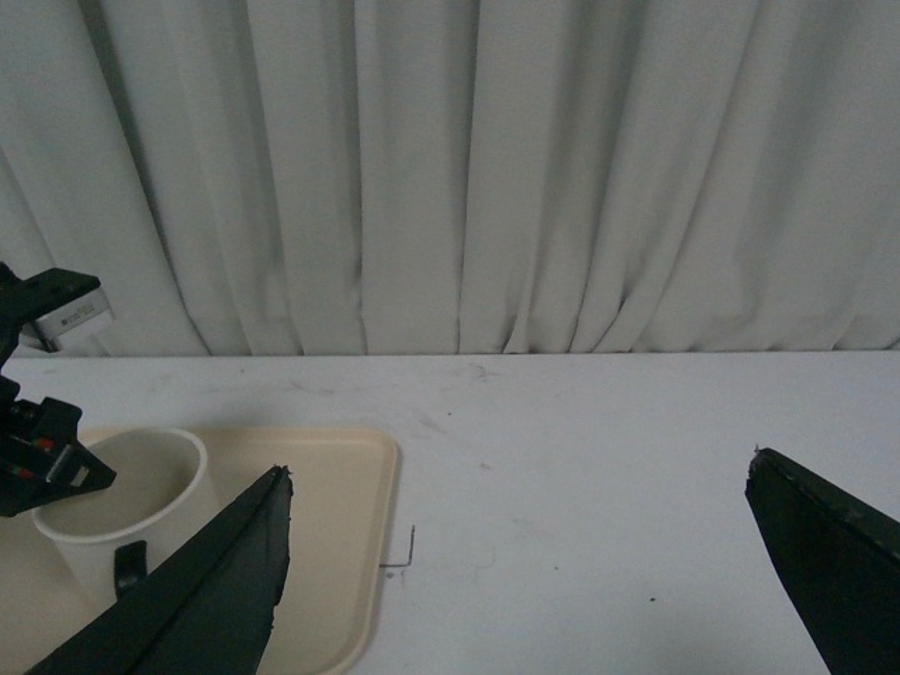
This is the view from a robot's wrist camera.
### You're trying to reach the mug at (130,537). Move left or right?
Left.

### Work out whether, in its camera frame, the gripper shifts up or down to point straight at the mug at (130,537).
Down.

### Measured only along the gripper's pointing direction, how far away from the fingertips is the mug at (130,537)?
13 centimeters.

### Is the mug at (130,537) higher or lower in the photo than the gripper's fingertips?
Lower.

